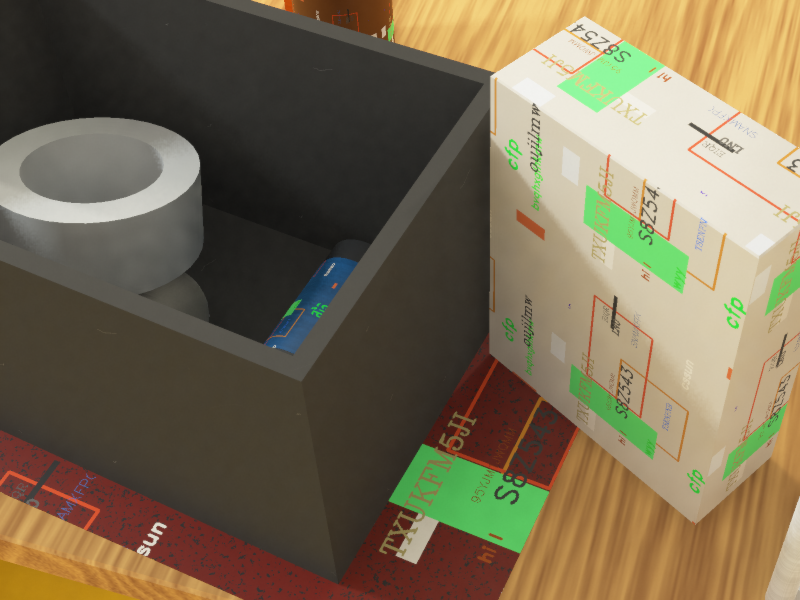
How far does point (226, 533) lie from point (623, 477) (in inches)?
8.15

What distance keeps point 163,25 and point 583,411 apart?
0.306 m

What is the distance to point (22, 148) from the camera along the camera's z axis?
719mm

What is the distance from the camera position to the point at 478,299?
2.316ft

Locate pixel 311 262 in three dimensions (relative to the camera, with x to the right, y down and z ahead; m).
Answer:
(-0.053, -0.022, 0.784)

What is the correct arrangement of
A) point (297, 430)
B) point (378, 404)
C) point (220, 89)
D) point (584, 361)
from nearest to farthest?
point (297, 430)
point (378, 404)
point (584, 361)
point (220, 89)

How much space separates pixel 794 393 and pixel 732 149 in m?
0.215

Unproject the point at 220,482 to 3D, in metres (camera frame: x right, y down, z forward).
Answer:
(-0.086, 0.087, 0.629)

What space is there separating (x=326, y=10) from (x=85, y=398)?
322 mm

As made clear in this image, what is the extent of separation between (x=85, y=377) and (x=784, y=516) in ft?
1.156

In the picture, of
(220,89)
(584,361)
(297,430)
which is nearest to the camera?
(297,430)

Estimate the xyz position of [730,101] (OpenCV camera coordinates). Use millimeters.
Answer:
(217, -130, 861)

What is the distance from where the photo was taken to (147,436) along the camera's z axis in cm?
63.1

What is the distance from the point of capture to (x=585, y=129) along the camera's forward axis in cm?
55.6

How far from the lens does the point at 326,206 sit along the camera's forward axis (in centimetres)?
76.0

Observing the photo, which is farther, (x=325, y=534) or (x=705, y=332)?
(x=325, y=534)

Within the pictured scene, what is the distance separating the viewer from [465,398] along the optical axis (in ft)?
2.358

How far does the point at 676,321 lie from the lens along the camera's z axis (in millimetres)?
574

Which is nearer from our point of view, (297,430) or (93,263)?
(297,430)

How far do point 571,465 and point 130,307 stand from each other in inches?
10.22

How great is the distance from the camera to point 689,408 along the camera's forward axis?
0.604 m

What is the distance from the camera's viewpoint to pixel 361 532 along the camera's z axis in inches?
25.84

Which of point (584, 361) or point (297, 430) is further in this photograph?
point (584, 361)
